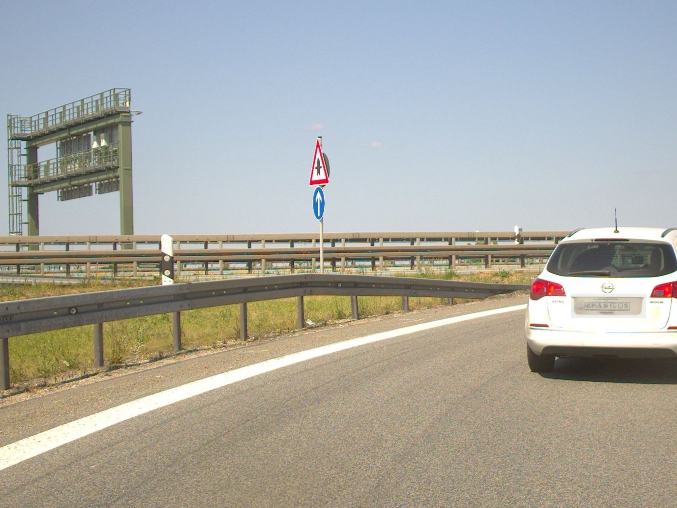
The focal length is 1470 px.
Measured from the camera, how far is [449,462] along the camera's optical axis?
9160 millimetres

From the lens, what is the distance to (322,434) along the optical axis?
10359 millimetres

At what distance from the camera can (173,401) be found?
38.0ft

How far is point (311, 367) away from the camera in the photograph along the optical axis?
47.0 ft

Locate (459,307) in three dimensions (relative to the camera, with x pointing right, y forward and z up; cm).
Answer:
(191, 2323, -84)

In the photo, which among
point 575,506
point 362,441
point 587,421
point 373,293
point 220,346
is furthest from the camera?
point 373,293

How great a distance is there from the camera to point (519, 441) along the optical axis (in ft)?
33.1

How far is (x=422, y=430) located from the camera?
413 inches

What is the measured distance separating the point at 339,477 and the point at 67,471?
1.58 m

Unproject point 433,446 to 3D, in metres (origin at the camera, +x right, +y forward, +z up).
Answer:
(0.64, 9.85, -1.28)

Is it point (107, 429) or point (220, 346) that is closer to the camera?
point (107, 429)

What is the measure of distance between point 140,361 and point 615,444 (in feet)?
19.4

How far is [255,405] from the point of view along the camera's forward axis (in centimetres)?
1139

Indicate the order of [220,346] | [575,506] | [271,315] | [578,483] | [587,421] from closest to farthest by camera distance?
[575,506], [578,483], [587,421], [220,346], [271,315]

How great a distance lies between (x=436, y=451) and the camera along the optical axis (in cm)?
959

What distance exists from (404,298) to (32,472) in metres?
17.7

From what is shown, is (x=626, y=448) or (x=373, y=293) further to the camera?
(x=373, y=293)

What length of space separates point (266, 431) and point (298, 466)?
4.27 feet

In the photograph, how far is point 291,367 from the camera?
14293mm

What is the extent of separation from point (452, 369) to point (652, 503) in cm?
647

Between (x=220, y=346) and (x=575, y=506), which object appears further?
(x=220, y=346)

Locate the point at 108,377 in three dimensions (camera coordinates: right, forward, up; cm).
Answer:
(-206, 1313, -109)

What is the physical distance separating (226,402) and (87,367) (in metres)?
2.99
